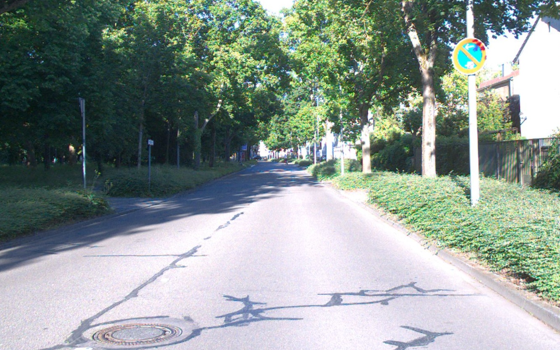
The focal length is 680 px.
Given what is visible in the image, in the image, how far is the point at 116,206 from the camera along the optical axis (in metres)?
23.1

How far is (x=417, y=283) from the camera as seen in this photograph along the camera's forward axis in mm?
8249

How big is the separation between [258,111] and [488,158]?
133 ft

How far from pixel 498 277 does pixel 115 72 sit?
23773 mm

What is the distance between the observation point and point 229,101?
171ft

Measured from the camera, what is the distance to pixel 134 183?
27.8 metres

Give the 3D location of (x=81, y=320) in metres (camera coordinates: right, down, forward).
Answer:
(-1.92, 1.35, 6.71)

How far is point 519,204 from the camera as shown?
9798mm

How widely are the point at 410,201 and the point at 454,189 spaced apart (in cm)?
146

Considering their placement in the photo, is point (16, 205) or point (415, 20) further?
point (415, 20)

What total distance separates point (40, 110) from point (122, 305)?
1052 inches

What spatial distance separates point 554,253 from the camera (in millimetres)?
7202

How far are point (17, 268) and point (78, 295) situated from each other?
299 centimetres

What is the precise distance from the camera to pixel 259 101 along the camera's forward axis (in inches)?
2570

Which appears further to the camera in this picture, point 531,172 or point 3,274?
point 531,172

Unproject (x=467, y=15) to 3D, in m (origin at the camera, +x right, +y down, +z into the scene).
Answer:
(5.11, -4.14, 18.20)

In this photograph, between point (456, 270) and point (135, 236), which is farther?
point (135, 236)

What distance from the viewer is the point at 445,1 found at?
17368 millimetres

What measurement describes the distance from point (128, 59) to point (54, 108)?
177 inches

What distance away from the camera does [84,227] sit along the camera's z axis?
1696 centimetres

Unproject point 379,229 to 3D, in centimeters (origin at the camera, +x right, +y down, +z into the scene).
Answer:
(206, 108, 1398)

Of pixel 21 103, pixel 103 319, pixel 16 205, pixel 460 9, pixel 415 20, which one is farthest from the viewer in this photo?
pixel 21 103

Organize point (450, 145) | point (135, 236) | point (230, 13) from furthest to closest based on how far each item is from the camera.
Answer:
point (230, 13) → point (450, 145) → point (135, 236)
